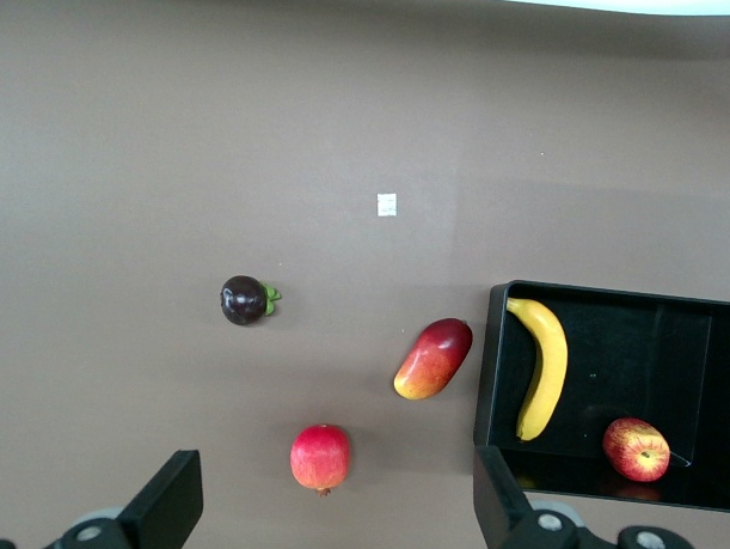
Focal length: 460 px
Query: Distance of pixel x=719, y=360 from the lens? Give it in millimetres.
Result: 597 mm
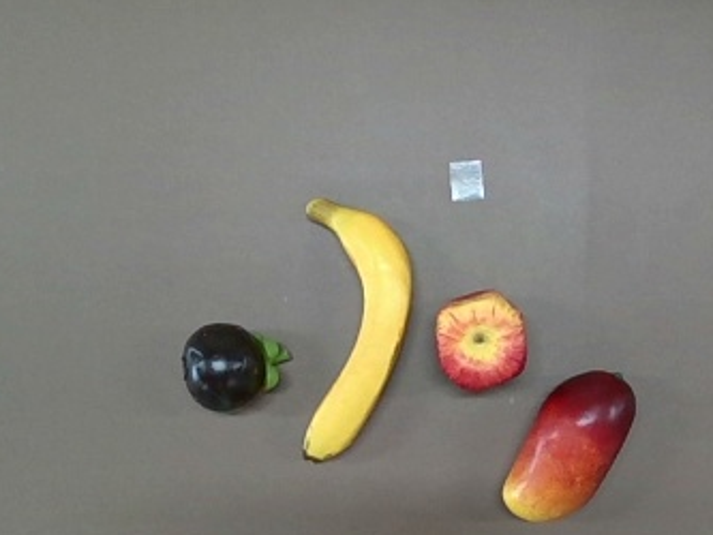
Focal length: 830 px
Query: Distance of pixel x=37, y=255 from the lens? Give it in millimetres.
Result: 657 mm
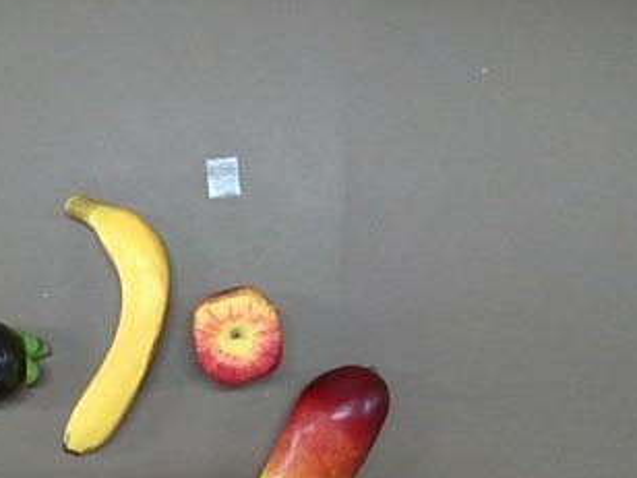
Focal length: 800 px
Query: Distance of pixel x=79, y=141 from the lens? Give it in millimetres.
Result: 599 mm
